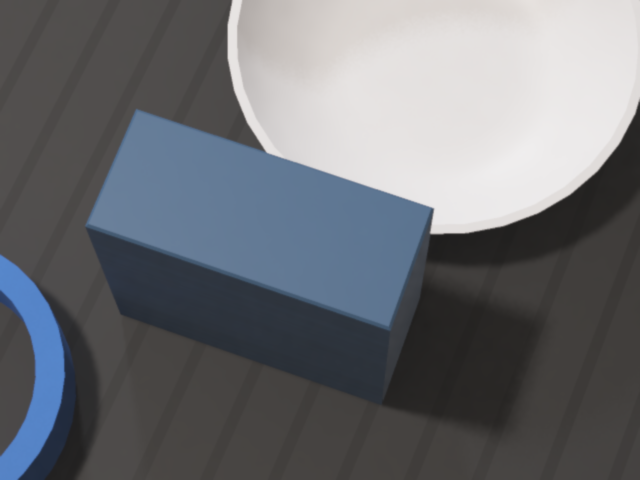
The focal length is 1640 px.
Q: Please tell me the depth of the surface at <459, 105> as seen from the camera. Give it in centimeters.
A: 55.5
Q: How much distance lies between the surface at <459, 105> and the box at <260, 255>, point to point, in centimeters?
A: 13.0
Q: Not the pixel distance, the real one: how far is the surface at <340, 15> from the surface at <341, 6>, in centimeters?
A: 0.3
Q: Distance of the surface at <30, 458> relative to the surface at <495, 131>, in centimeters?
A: 18.7
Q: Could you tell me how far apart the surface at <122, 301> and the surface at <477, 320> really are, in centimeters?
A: 11.5
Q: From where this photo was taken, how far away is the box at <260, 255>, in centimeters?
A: 45.3
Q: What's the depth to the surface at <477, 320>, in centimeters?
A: 53.3
